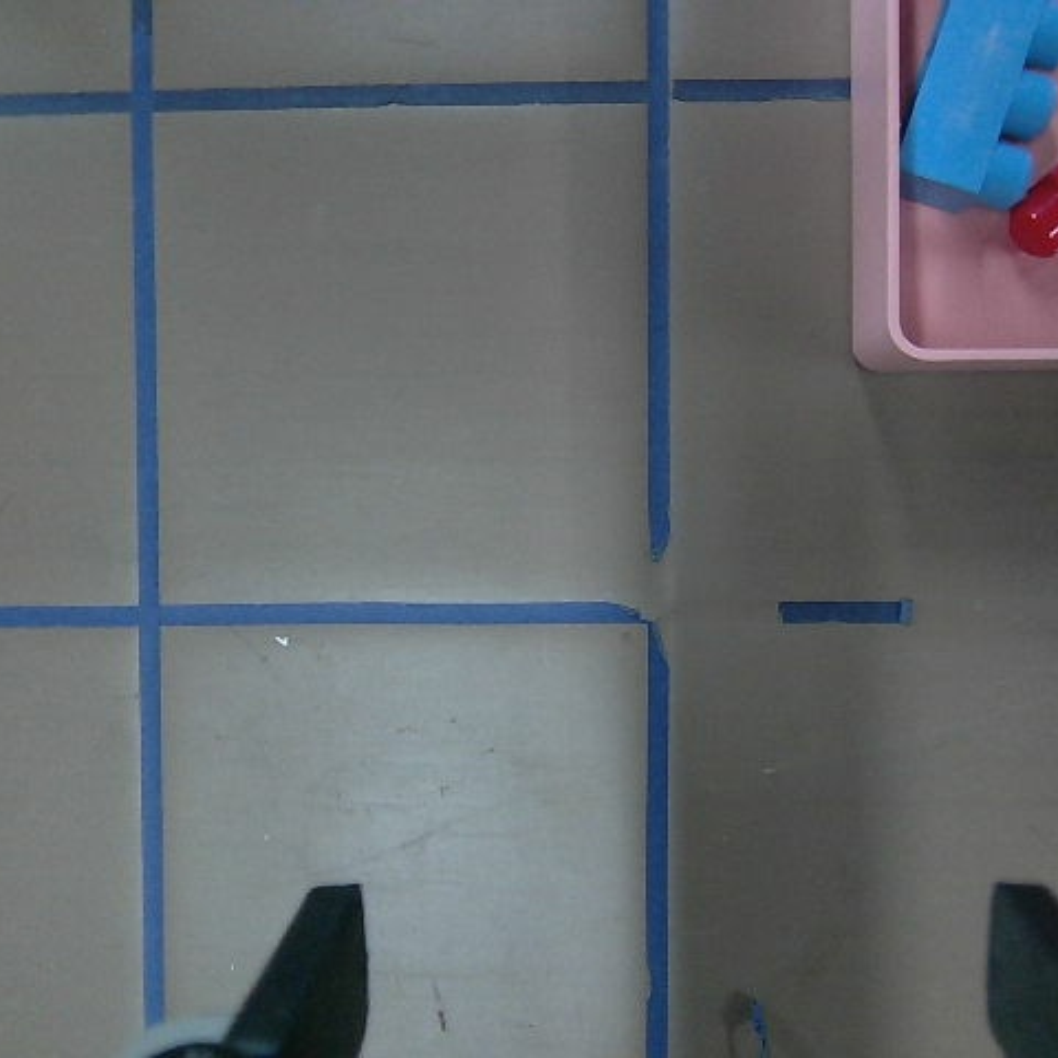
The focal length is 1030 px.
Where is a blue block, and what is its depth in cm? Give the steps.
Position in the image: (984, 98)
Opposite edges: (919, 77), (1047, 120)
Size in pixels = sqrt((1047 - 919)^2 + (120 - 77)^2) = 135 px
True size: about 5.9 cm
Distance from the camera = focal length * true size / size in pixels = 1030 * 5.9 / 135 = 45.0 cm
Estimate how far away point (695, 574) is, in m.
0.474
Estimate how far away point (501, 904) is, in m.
0.482
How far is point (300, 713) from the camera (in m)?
0.479
